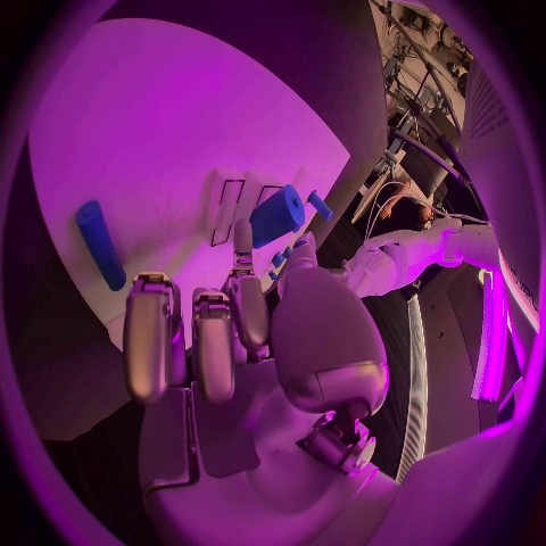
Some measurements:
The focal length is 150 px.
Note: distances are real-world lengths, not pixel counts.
* **dist the spot at pixel column 289, row 151 to the spot at pixel column 159, row 262:** 14.9cm
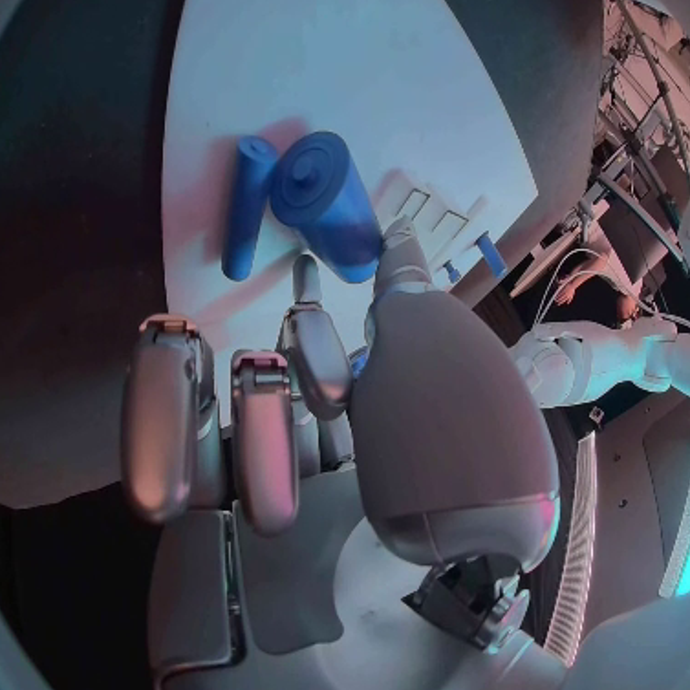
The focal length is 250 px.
* **dist the spot at pixel column 522, row 176 to the blue peg at column 246, row 207:** 26.7cm
